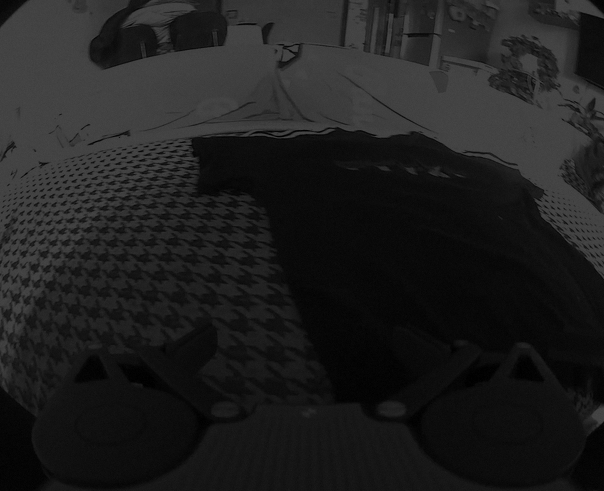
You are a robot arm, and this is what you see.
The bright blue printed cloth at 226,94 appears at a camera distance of 44.9 centimetres.
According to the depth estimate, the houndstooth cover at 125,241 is 24.0 centimetres from the camera.
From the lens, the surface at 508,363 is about 6.8 centimetres away.
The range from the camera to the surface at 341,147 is 39.4 centimetres.
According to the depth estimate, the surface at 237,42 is 142.2 centimetres from the camera.
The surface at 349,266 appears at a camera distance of 22.4 centimetres.
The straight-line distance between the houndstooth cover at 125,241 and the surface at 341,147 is 31.8 centimetres.
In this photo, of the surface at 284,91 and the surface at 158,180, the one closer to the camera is the surface at 158,180.
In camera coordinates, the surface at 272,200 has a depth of 28.5 centimetres.
